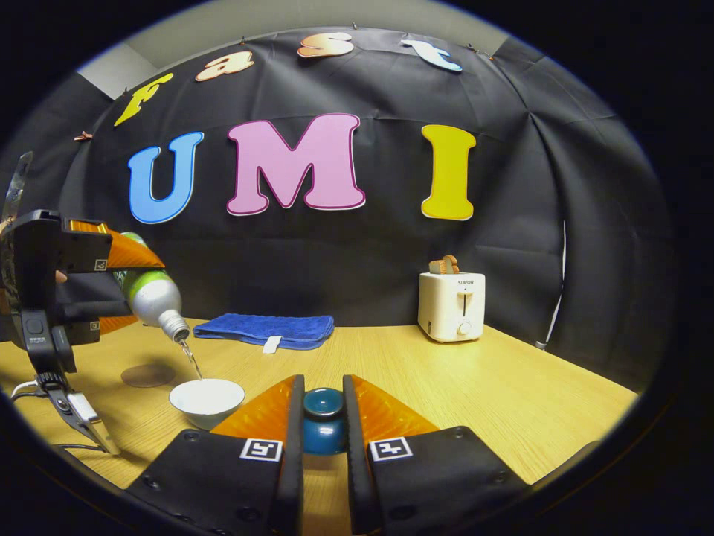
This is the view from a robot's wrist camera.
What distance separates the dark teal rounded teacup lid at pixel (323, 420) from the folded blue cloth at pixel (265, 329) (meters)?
0.526
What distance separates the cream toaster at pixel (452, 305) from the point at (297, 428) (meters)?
0.430
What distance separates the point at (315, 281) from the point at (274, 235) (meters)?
0.184
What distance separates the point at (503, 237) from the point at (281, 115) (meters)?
0.743
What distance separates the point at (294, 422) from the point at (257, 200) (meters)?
0.634
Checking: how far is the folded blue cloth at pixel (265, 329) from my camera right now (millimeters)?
560
